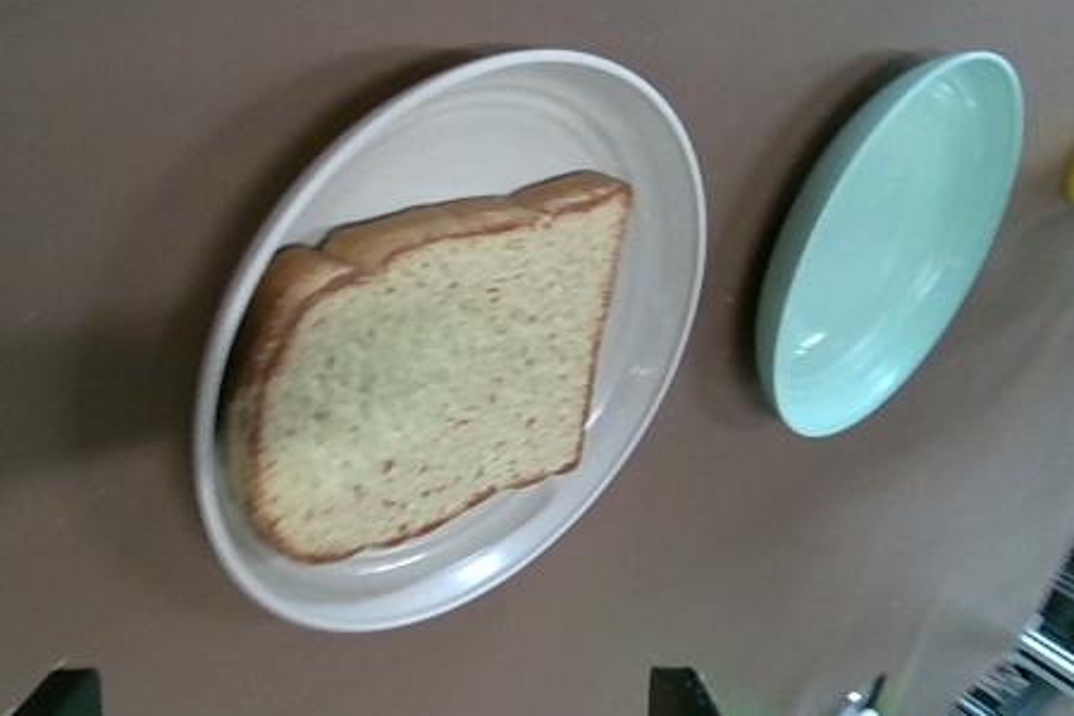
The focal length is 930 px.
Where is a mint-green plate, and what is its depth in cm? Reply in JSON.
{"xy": [891, 244], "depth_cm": 48.0}
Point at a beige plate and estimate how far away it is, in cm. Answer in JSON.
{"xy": [645, 211], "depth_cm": 32.9}
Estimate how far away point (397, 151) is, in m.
0.257
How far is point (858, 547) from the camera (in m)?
0.691
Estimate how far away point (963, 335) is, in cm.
62.9
